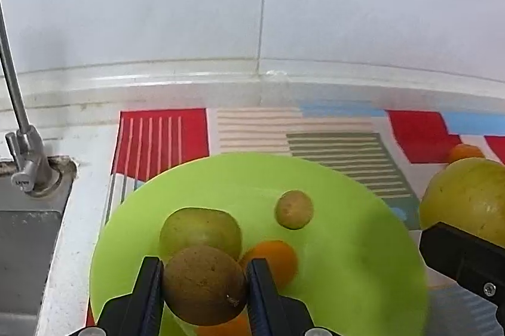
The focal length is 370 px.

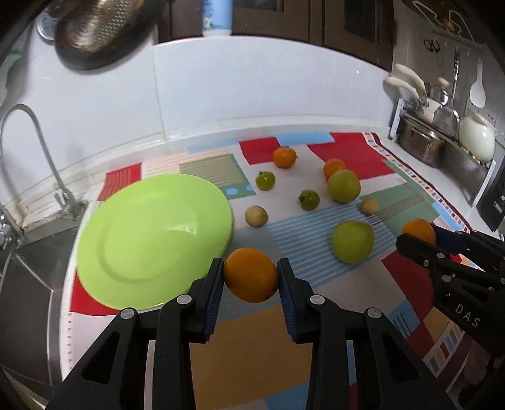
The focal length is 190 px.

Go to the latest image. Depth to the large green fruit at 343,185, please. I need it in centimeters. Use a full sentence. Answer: The large green fruit at 343,185 sits 24.8 cm from the camera.
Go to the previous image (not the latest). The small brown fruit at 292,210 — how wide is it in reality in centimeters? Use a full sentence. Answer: The span of the small brown fruit at 292,210 from edge to edge is 2.8 cm.
